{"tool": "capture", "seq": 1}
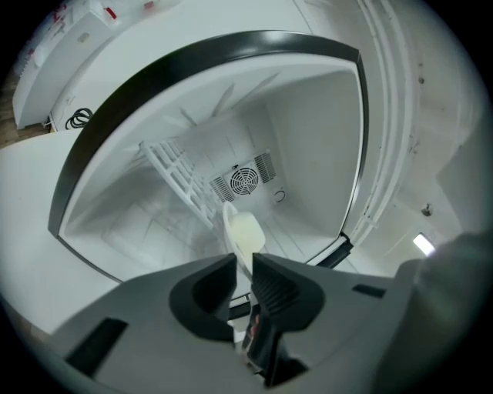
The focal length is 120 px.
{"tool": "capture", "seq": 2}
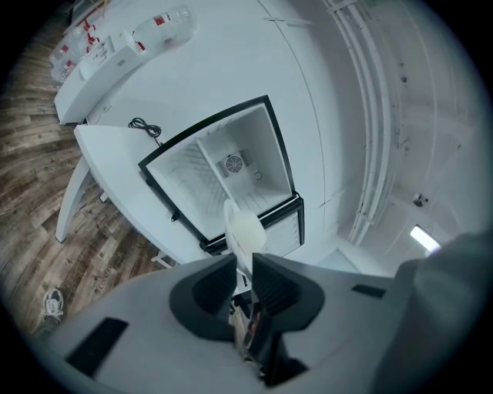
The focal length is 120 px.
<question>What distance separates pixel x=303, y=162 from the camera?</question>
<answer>116.4 cm</answer>
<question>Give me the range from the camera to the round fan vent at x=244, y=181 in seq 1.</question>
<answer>31.3 cm</answer>
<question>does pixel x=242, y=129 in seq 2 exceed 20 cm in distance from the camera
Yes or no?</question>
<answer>Yes</answer>
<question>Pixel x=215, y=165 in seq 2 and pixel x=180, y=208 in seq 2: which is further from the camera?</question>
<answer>Pixel x=215, y=165 in seq 2</answer>
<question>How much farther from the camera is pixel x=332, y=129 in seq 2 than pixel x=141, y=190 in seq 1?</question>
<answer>84.4 cm</answer>
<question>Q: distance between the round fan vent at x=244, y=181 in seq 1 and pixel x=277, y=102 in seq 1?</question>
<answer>20.7 cm</answer>
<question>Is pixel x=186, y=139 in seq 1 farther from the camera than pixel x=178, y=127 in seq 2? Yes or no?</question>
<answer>No</answer>
